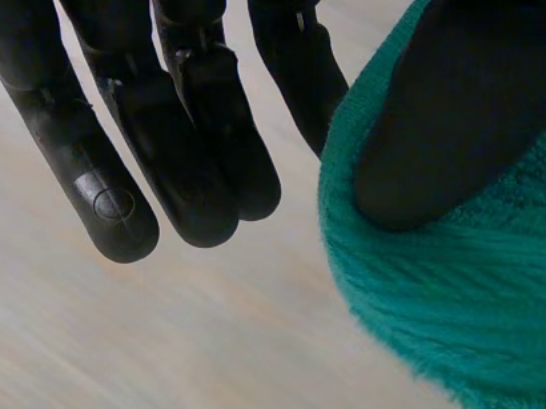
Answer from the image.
If I'm looking through this camera, how far away is point [61, 375], in cm? Leave out the unit. -> 53.6
Depth estimate for point [115, 307], please. [cm] Leave out the unit. -> 54.5
distance from camera to point [309, 259], in cm? Leave out the unit. -> 52.8
What's the camera depth reading for point [321, 333], in cm? Leave out the unit. -> 50.9
Estimate depth: point [263, 301]. [cm] Leave out the unit. -> 52.4
